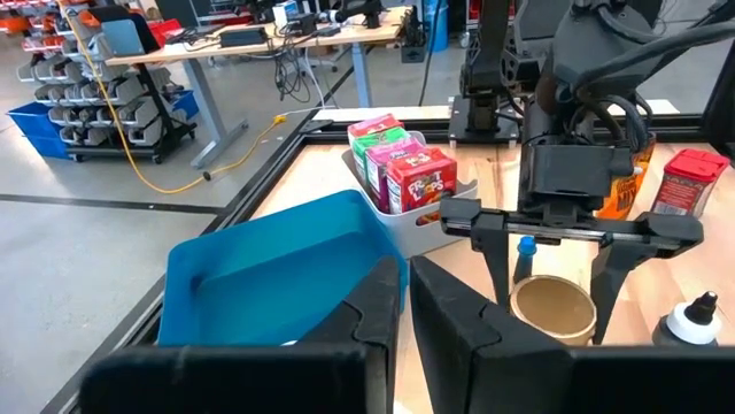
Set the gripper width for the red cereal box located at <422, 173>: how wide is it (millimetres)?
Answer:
Around 83 mm, I'd say.
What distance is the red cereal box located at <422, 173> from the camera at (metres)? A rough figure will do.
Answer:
Maybe 0.42 m.
